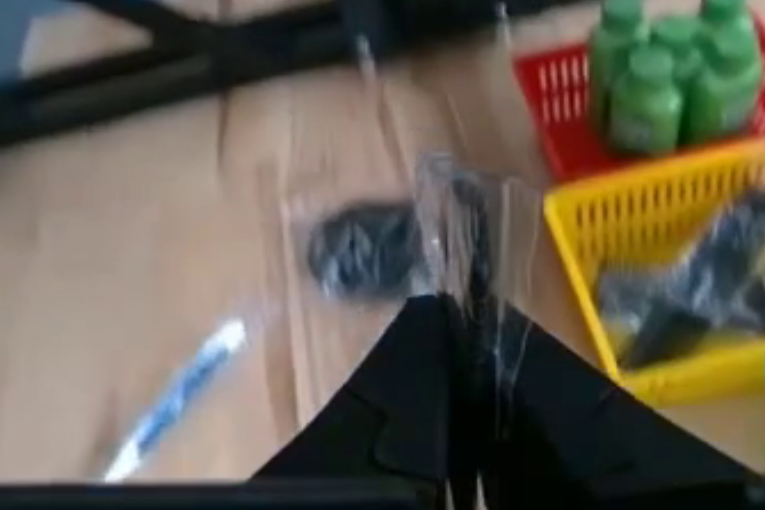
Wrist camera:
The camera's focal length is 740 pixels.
how long is the thing, the green bottle located at [645, 122]
A: 0.3 inches
B: 2.3 inches
C: 1.2 inches
D: 0.6 inches
=> B
Quick check: width of the green bottle located at [645, 122]?
A: 2.3 inches
B: 1.4 inches
C: 0.9 inches
=> B
What's the camera depth reading for the green bottle located at [645, 122]?
A: 7.5 inches
B: 3.7 inches
C: 1.8 inches
D: 15.5 inches
=> D
